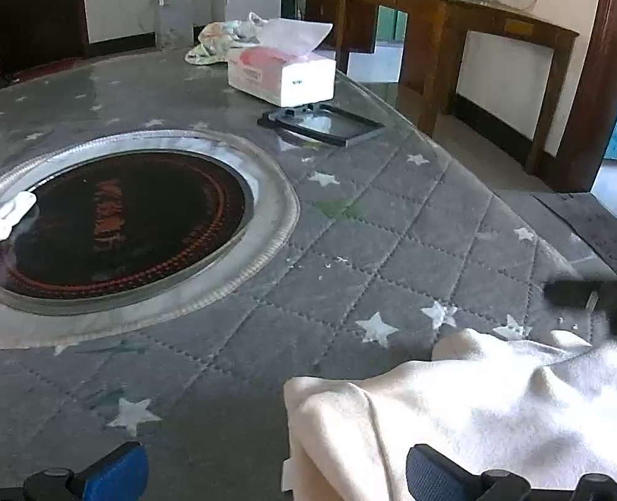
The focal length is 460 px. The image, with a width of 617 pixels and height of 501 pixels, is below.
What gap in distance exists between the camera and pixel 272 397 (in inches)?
8.63

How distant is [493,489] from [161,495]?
5.86 inches

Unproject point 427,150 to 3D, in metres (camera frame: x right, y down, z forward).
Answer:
(0.128, -0.112, 0.477)

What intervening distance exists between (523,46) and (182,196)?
2.191 metres

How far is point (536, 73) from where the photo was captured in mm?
1902

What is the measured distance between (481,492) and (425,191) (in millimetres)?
333

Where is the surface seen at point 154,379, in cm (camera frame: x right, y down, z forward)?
(-8.1, 6.6, 22.3)

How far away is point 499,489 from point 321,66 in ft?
1.753

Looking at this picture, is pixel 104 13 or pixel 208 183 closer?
pixel 208 183

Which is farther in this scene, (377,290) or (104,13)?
(104,13)

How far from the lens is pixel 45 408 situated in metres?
0.201

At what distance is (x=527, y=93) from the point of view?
200.1 cm

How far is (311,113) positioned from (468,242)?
0.263m

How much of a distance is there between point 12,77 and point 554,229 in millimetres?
4193

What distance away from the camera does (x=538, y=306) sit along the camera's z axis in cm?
29.2

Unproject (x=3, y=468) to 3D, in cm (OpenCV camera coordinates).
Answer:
(-15.1, 10.1, 16.9)

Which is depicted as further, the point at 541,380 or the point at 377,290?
the point at 377,290

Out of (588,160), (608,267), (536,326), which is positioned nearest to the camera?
(536,326)

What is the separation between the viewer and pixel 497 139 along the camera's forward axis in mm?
2268

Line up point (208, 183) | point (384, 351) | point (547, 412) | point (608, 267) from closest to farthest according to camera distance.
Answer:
point (547, 412) < point (384, 351) < point (208, 183) < point (608, 267)

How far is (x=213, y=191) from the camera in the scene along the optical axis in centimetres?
38.1

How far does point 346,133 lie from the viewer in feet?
1.582

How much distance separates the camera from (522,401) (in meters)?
0.200
